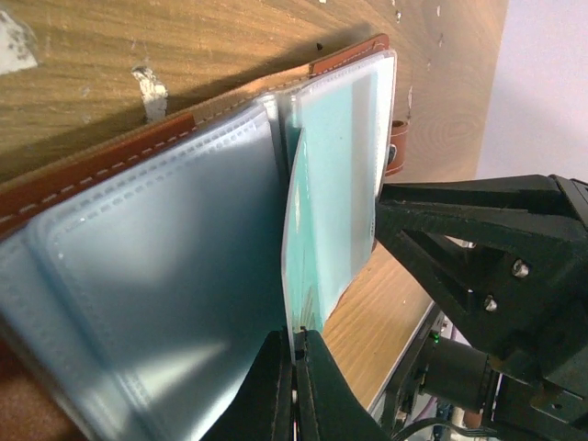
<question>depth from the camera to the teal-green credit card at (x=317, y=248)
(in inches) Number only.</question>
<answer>4.9</answer>
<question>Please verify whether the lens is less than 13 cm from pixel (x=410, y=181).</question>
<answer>No</answer>
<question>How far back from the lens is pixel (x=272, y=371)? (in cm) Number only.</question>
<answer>7.0</answer>
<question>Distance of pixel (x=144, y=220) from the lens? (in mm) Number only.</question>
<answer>62</answer>
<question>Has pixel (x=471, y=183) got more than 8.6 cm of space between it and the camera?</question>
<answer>Yes</answer>
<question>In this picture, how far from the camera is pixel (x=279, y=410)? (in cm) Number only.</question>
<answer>6.1</answer>
